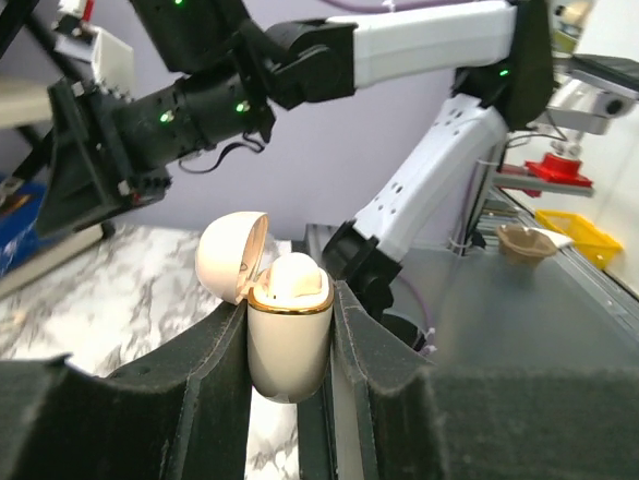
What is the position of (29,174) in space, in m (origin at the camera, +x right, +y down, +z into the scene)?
(-0.456, -0.104, 0.657)

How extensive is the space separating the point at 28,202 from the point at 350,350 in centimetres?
63.6

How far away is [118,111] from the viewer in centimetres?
32.9

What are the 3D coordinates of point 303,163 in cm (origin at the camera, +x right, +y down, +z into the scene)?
(-2.9, -13.7, 76.3)

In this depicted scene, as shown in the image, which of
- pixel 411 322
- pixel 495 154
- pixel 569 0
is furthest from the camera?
pixel 569 0

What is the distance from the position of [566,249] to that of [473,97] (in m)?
0.62

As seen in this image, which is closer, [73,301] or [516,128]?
[516,128]

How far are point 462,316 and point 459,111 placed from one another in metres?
0.32

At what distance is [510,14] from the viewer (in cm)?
39.1

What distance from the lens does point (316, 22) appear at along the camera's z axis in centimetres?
34.9

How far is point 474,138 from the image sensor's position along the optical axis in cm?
45.2

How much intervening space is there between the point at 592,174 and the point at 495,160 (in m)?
2.51

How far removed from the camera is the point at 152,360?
0.08m

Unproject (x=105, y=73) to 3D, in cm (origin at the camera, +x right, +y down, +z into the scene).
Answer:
(-17.3, -13.5, 33.9)

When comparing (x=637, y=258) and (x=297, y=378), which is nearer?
(x=297, y=378)

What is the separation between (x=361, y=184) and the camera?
31.26 inches

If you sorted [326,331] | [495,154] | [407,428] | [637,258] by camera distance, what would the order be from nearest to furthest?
[407,428], [326,331], [495,154], [637,258]

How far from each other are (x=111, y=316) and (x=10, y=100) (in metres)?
0.28

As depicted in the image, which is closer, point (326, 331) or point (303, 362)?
point (303, 362)

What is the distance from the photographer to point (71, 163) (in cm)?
32.9

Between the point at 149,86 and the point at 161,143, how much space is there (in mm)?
409

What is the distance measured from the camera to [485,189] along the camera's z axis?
0.78 meters

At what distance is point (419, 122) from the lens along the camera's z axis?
2.443 feet
